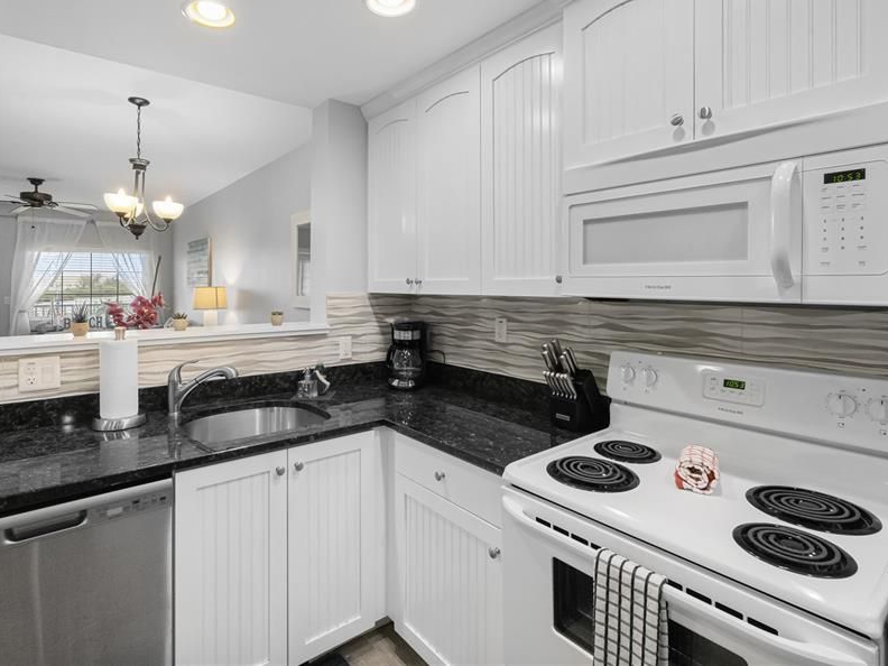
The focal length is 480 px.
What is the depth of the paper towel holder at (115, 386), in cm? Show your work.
Endpoints: (122, 329), (116, 431)
True size ≈ 36.7 cm
Size in pixels = √((122 - 116)² + (431 - 329)²) = 102 px
Distance from the camera = focal length × true size / size in pixels = 480 × 36.7 / 102 = 172.7 cm
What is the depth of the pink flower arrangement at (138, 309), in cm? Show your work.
Endpoints: (106, 315), (164, 310)
True size ≈ 26.1 cm
Size in pixels = √((164 - 106)² + (315 - 310)²) = 58 px
Distance from the camera = focal length × true size / size in pixels = 480 × 26.1 / 58 = 216.0 cm
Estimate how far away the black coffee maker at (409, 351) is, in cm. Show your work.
Endpoints: (406, 320), (406, 390)
True size ≈ 34.6 cm
Size in pixels = 390 - 320 = 70 px
Distance from the camera = focal length × true size / size in pixels = 480 × 34.6 / 70 = 237.3 cm
